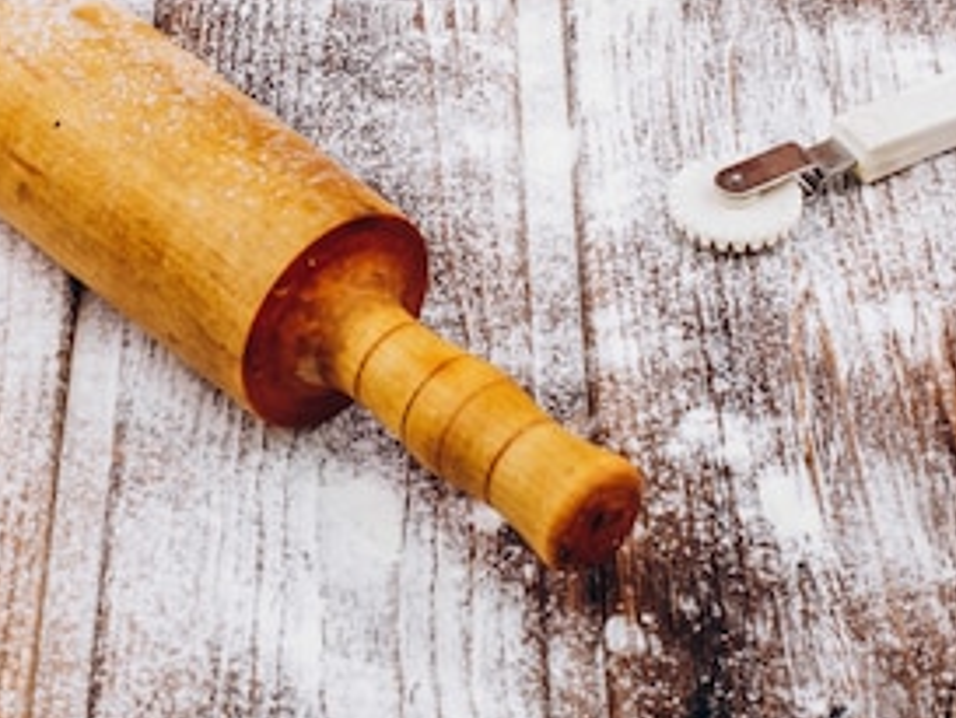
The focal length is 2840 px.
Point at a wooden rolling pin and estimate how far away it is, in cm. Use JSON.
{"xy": [103, 145], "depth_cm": 65.9}
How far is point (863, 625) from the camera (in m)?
0.646
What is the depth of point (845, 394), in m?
0.686
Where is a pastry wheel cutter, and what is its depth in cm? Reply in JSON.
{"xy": [919, 127], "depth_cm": 71.3}
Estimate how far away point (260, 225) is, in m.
0.635
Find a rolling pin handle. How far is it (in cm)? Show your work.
Position in the image: (495, 443)
Endpoints: (344, 327), (625, 537)
Apparent size = sqrt((625 - 344)^2 + (537 - 327)^2) = 351 px
Real size: about 7.6 cm
Depth = focal length * real size / apparent size = 2840 * 7.6 / 351 = 61.5 cm
